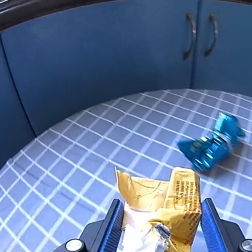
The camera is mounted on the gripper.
- farther object (the crumpled yellow-and-white wrapper at (x=162, y=226) | the spot at (x=25, y=75)): The spot at (x=25, y=75).
- the spot at (x=241, y=171) distance from lens: 19.8 cm.
- camera range gap the spot at (x=125, y=55) over the spot at (x=145, y=161): 15.5 cm.
- the spot at (x=247, y=22) distance from viewpoint: 45.3 cm.
- spatial distance the spot at (x=247, y=22) to the crumpled yellow-and-white wrapper at (x=162, y=226): 57.2 cm.
- which nearer the spot at (x=54, y=14) vs the spot at (x=90, y=34): The spot at (x=54, y=14).
- estimated 3D distance, the spot at (x=125, y=55) to the spot at (x=145, y=161): 23.0 cm.
